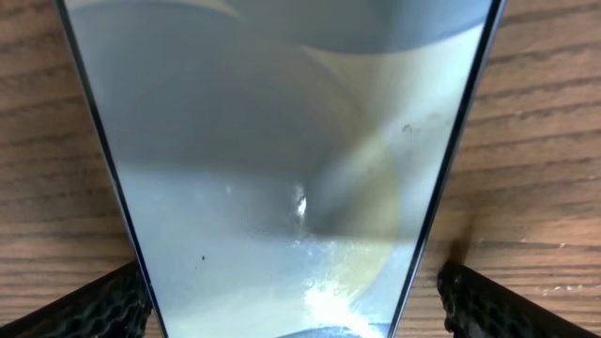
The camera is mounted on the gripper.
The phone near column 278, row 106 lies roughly 56 mm from the fingertips.
